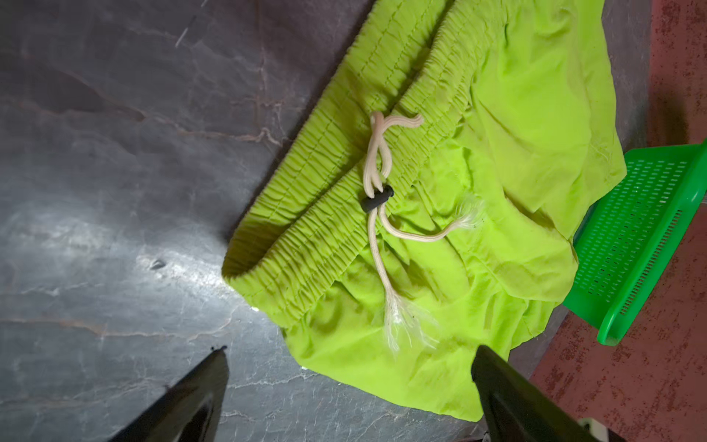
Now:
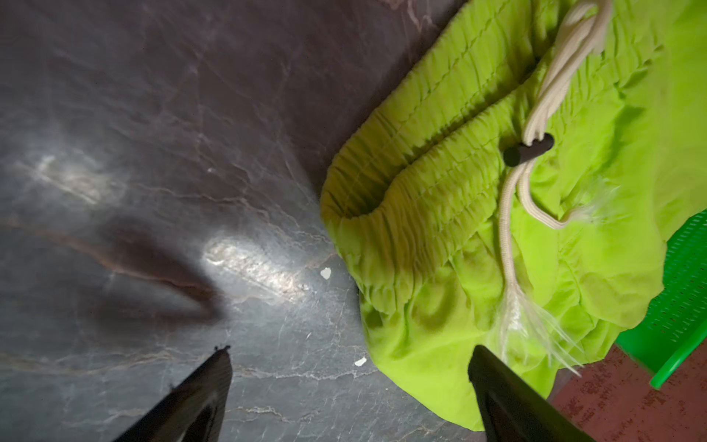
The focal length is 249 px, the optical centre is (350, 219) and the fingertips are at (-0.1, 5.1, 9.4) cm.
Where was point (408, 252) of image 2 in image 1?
[294, 284]
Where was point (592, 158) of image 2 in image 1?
[462, 180]
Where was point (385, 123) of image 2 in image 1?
[266, 204]
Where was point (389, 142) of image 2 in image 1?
[272, 214]
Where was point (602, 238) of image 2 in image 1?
[501, 234]
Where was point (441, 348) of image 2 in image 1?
[359, 344]
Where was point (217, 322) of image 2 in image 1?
[179, 355]
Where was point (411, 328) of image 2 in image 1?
[311, 334]
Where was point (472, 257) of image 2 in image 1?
[355, 276]
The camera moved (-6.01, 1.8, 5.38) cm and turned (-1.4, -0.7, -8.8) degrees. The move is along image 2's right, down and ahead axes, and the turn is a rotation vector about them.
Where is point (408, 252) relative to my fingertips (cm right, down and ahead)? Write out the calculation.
Same point in image 1: (294, 284)
Lens distortion: small
Without the rotation = (294, 284) rotated by (1.4, 0.7, 8.8) degrees = (289, 268)
Disparity in x = 289 - 408 = -119 px
Pixels from centre = 289 - 350 = -61 px
Depth = (focal length * move right - pixels from centre * move ahead) / disparity = (249 * (-6.01) - (-61) * 5.38) / (-119) = (-1496.49 - (-328.18)) / (-119) = -1168.31 / (-119) = 9.8 cm
Right of the camera = (x - centre x) * depth / focal length = (408 - 350) * 9.8 / 249 = 2.3 cm
Down from the camera = (y - centre y) * depth / focal length = (252 - 219) * 9.8 / 249 = 1.3 cm
Offset = (right, down, depth) - fingertips = (2.3, 1.3, 9.8) - (-0.1, 5.1, 9.4) = (2.4, -3.8, 0.4) cm
Is that point where the fingertips would close? no
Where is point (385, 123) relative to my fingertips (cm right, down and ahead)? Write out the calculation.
Same point in image 1: (266, 204)
Lens distortion: small
Without the rotation = (266, 204) rotated by (1.4, 0.7, 8.8) degrees = (273, 186)
Disparity in x = 273 - 385 = -112 px
Pixels from centre = 273 - 350 = -77 px
Depth = (focal length * move right - pixels from centre * move ahead) / disparity = (249 * (-6.01) - (-77) * 5.38) / (-112) = (-1496.49 - (-414.26)) / (-112) = -1082.23 / (-112) = 9.7 cm
Right of the camera ~ 1.4 cm
Down from the camera ~ -3.5 cm
Offset = (right, down, depth) - fingertips = (1.4, -3.5, 9.7) - (-0.1, 5.1, 9.4) = (1.5, -8.6, 0.3) cm
Is that point where the fingertips would close? no
